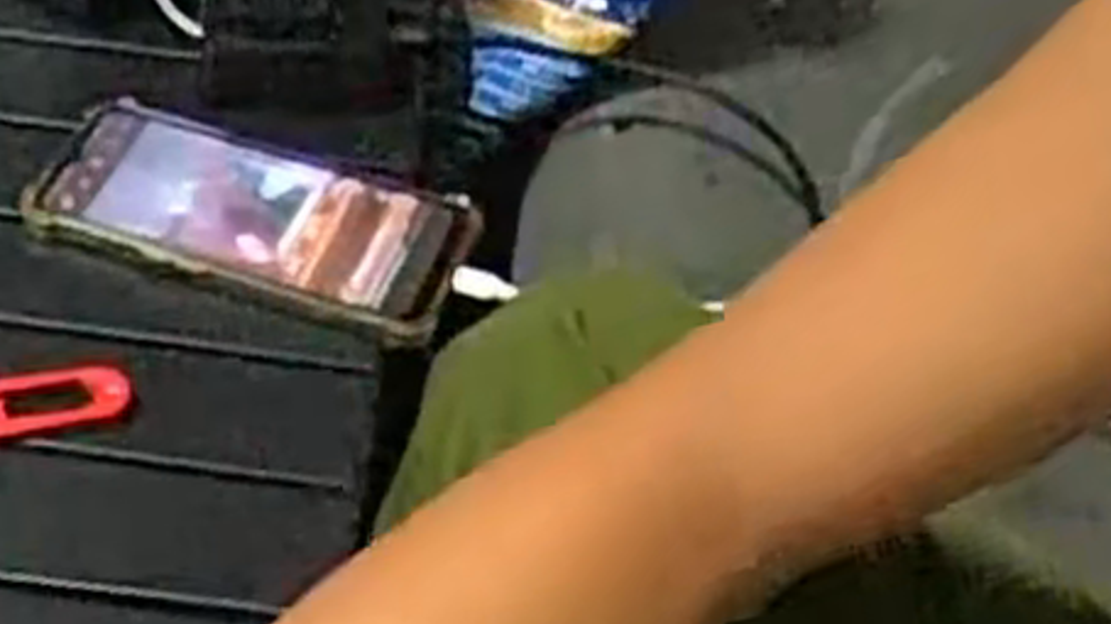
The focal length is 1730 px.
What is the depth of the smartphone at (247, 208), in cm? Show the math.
Edges: (54, 162), (454, 281)
Physical size across the view ≈ 16.4 cm
Size in the image = √((454 - 54)² + (281 - 162)²) = 417 px
Distance from the camera = focal length · physical size / size in the image = 1730 · 16.4 / 417 = 68.0 cm
